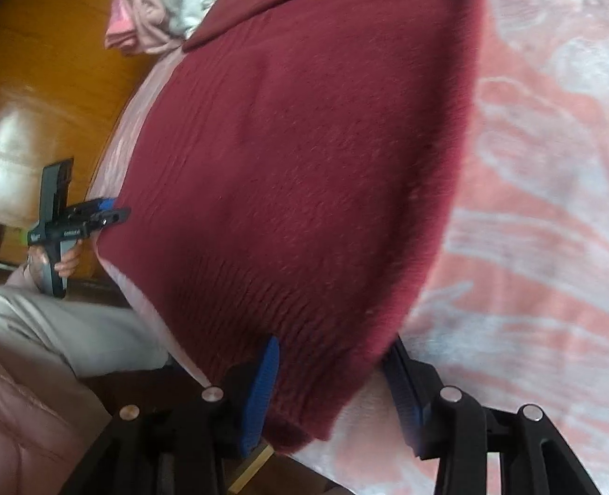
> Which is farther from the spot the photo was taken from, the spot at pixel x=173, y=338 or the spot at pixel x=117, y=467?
spot at pixel x=173, y=338
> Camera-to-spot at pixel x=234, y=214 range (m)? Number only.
0.181
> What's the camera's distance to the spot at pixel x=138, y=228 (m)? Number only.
0.283
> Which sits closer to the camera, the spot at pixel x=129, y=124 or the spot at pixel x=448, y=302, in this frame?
spot at pixel x=448, y=302
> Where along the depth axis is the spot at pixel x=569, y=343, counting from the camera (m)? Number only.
0.069
